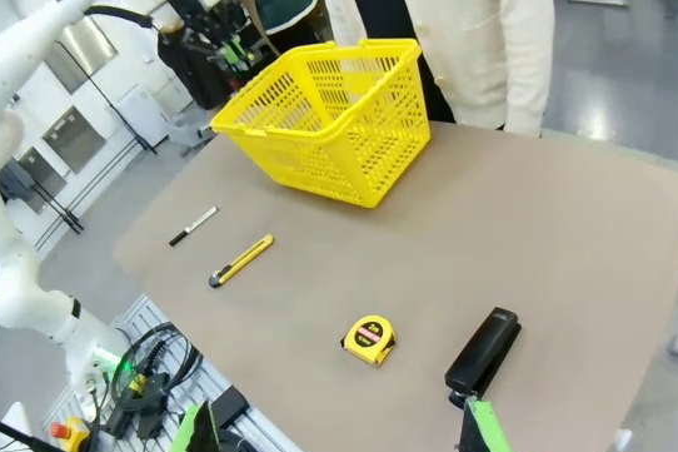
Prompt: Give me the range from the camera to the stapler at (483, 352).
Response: That's 0.462 metres.

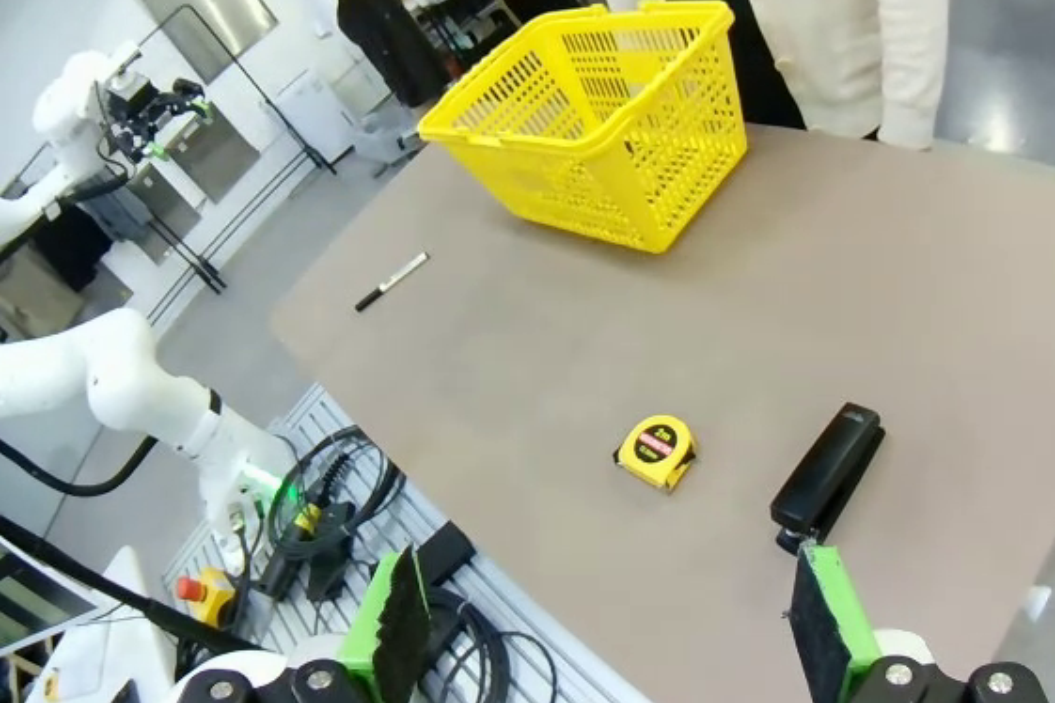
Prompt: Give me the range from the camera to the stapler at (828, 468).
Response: That's 0.463 metres.

